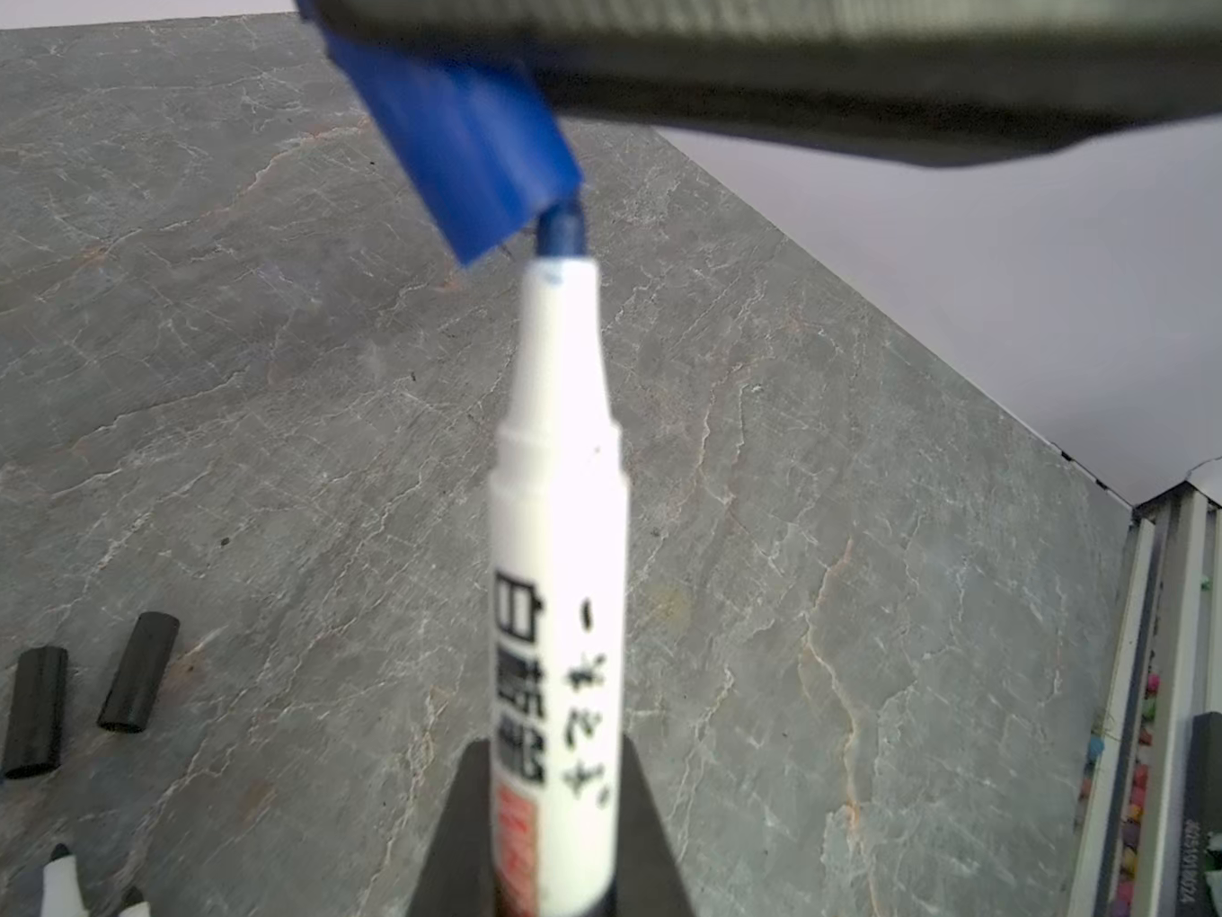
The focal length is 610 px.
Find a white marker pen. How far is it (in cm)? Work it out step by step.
Pixel: (555, 487)
Endpoints: (492, 569), (624, 569)
Size in pixels = 624 - 492 = 132 px
Physical size ~ 1.2 cm
Distance from the camera = focal length * physical size / size in pixels = 610 * 1.2 / 132 = 5.5 cm
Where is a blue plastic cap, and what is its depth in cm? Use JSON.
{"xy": [465, 123], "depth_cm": 5.1}
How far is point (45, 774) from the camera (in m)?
0.186
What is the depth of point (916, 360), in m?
0.463
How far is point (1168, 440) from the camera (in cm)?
46.5
